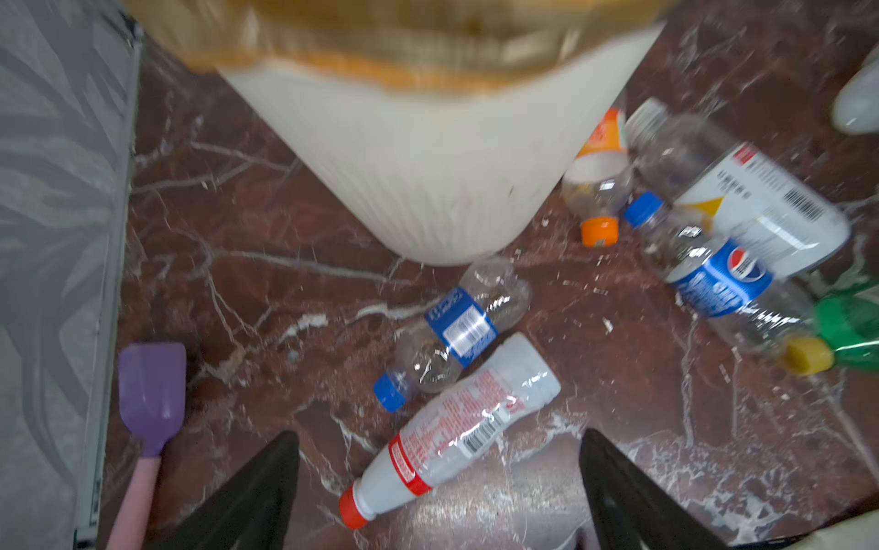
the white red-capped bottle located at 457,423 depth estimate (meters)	0.24
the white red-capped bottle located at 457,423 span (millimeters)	204
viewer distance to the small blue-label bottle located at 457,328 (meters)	0.25
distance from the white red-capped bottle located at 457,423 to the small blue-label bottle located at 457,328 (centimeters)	7
